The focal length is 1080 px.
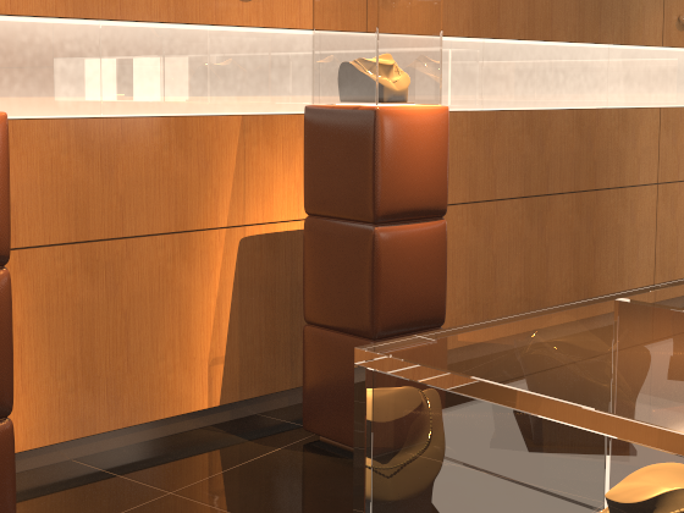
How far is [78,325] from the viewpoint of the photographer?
14.7 feet

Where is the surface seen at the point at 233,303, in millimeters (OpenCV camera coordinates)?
(-504, 218, 5040)

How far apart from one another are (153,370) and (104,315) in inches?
14.6

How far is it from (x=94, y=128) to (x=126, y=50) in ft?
1.19

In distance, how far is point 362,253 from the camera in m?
4.55

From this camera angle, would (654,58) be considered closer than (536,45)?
No

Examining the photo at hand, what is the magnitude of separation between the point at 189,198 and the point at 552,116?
8.86 feet

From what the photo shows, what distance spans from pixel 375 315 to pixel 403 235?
0.36 m

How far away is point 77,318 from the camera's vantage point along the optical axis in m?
4.47

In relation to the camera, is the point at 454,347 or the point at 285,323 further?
the point at 285,323

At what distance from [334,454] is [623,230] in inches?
130

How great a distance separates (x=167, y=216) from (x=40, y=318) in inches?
28.5

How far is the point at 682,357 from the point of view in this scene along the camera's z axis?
146 centimetres

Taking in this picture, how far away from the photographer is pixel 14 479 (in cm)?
346

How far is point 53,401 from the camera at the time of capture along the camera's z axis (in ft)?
14.6

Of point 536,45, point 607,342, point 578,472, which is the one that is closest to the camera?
point 578,472

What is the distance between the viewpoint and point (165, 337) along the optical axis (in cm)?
479

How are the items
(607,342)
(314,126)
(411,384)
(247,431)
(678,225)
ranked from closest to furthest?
(411,384), (607,342), (314,126), (247,431), (678,225)

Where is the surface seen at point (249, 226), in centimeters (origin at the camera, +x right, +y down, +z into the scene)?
(-43, -14, 505)

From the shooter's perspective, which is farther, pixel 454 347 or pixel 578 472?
pixel 454 347

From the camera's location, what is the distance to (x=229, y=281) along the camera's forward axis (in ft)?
16.4

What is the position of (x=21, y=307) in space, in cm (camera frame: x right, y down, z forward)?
(-128, 20, 428)

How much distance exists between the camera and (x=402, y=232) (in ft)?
15.0
